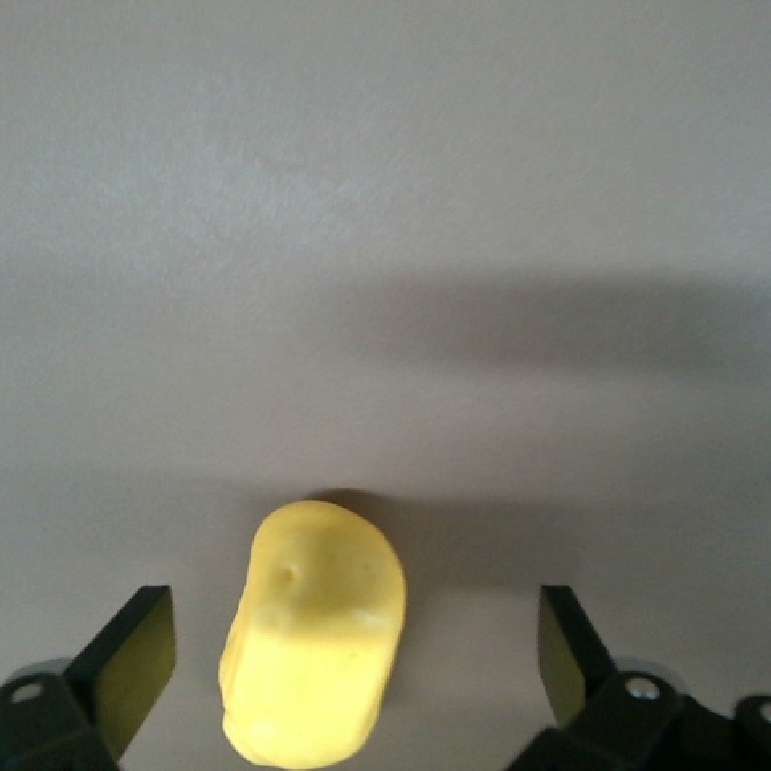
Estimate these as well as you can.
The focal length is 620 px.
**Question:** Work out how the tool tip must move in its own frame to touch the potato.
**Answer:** 0.014 m to the left, 0.010 m down and 0.018 m forward

